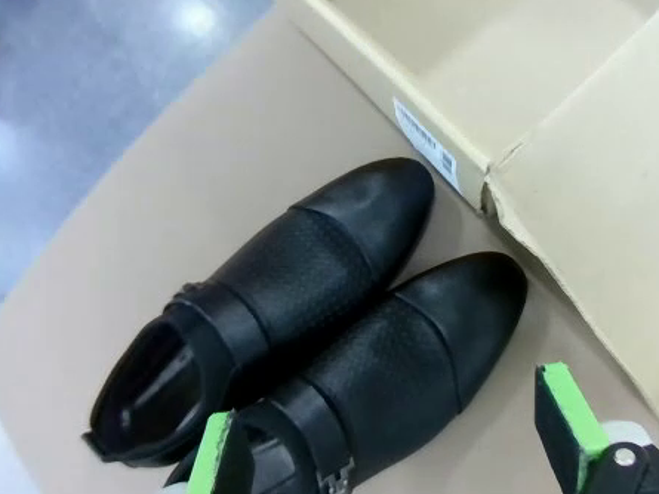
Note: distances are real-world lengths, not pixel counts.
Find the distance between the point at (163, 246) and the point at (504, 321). The distance is about 10.3in.
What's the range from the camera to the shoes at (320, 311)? It's 12.1in away.
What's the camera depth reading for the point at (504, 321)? It's roughly 12.0in from the lens.
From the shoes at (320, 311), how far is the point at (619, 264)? About 6.6in.
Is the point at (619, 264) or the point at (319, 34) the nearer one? The point at (619, 264) is closer.
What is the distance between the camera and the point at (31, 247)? The point at (31, 247) sits about 65.8in away.
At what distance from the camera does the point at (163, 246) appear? That's 16.2in.
